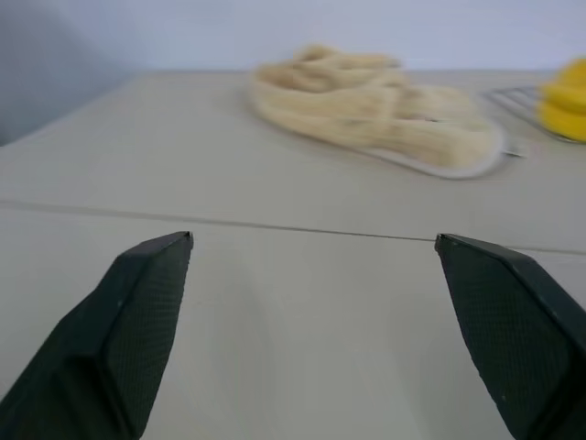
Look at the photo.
- Along the viewing direction, how far away is the point at 298,72?
- About 41.5 cm
- What's the length of the vector from the point at 298,72 to the point at 510,171?
- About 25.0 cm
- What's the distance to the point at 458,284 from the camera position?
- About 9.2 cm
- Of the point at 510,171 and the point at 524,357, which one is farther from the camera?
- The point at 510,171
